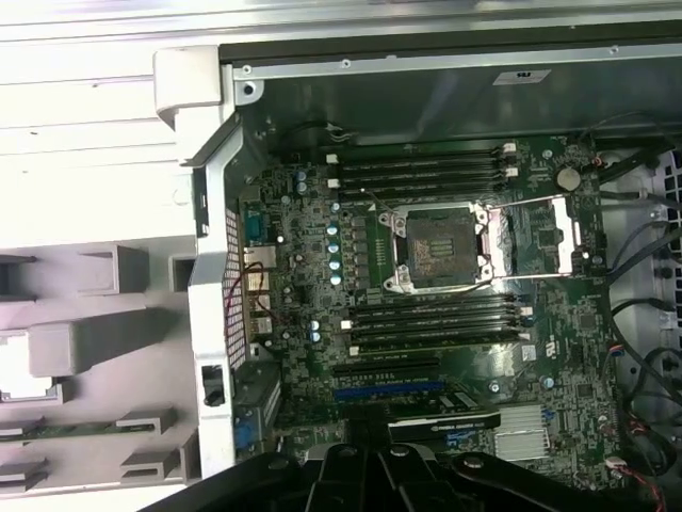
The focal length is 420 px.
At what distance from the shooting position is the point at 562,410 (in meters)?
0.357

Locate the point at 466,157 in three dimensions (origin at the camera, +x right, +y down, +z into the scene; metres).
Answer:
(0.108, -0.089, 0.361)

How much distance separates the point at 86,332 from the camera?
23.7cm

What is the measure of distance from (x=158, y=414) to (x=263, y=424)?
0.142 meters

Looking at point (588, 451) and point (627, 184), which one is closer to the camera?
point (588, 451)

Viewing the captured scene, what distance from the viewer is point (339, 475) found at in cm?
10.1

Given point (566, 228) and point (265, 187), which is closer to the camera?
point (566, 228)

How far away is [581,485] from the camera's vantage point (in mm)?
357

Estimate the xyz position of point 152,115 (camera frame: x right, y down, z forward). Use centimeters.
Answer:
(-16.9, -13.1, 37.7)

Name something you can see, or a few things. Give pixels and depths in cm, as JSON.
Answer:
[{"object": "cpu", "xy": [18, 367], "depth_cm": 34.6}]

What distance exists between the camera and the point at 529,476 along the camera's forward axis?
0.340ft

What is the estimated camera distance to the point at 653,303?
1.213ft

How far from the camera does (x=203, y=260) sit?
216 millimetres

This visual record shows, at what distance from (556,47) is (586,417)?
299mm

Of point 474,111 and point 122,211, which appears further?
point 122,211

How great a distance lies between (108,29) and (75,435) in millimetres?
356

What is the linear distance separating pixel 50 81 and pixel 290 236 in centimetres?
26.2

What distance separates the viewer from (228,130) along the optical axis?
0.219 metres
